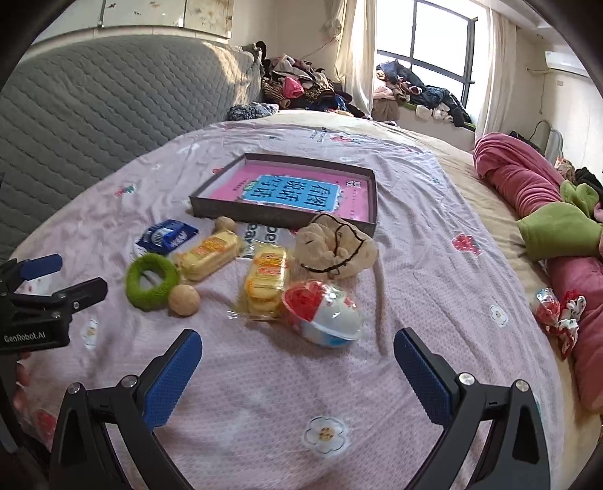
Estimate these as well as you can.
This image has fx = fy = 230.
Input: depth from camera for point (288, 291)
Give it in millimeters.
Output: 189 millimeters
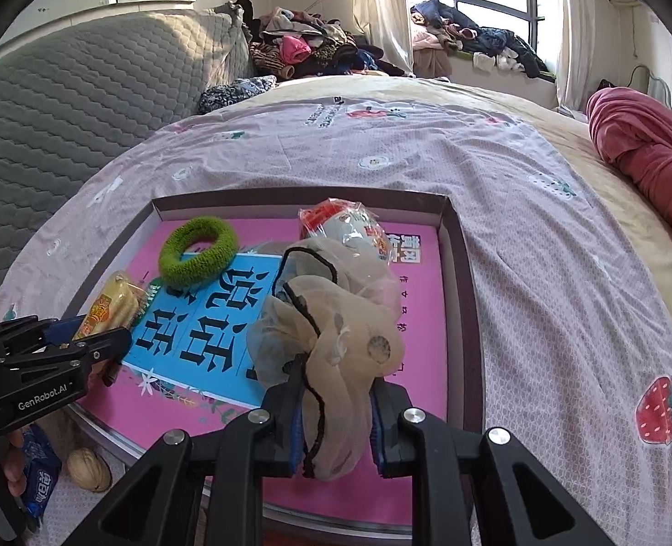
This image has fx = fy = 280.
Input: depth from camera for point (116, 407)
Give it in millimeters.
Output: 130 millimeters
